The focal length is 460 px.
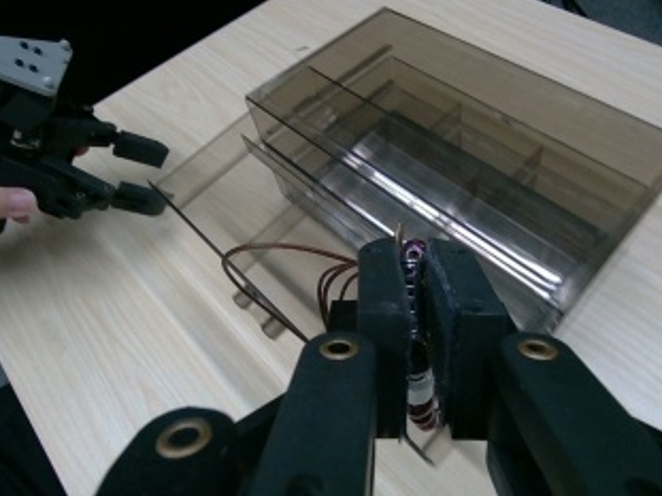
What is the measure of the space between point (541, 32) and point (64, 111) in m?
0.439

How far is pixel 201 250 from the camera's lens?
1.245ft

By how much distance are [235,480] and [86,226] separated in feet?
1.337

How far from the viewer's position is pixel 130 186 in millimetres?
363

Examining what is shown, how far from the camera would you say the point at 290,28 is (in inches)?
20.69

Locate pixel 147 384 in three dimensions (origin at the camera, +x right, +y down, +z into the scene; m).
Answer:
(-0.123, 0.093, 0.326)

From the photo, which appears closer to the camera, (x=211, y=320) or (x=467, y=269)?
(x=467, y=269)

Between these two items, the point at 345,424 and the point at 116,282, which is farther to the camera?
the point at 116,282

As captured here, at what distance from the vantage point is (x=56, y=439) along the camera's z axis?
0.317 meters

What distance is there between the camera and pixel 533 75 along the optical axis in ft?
0.915

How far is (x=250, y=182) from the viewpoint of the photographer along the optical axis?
411 mm

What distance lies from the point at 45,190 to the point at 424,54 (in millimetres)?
283

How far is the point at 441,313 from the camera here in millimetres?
83

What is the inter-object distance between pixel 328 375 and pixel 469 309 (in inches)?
1.02

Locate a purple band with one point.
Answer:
(411, 271)

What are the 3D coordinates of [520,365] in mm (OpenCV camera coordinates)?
(28, 17, 65)

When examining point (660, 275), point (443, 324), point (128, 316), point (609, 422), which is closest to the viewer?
point (609, 422)

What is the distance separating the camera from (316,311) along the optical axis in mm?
332
